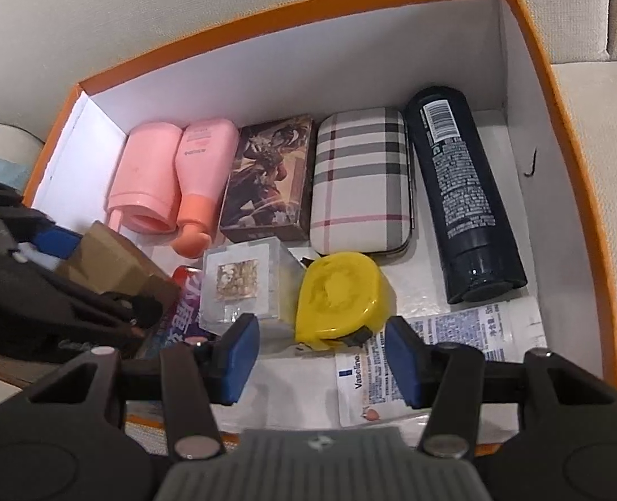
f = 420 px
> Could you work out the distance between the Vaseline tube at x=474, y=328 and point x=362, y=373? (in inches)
about 2.5 inches
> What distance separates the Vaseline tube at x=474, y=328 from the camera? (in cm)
about 18.7 centimetres
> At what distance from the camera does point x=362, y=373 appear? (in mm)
about 216 millimetres
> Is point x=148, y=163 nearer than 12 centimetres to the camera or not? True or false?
false
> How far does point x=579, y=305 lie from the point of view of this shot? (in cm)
about 12.1 centimetres
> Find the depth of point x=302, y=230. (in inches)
about 10.1 inches
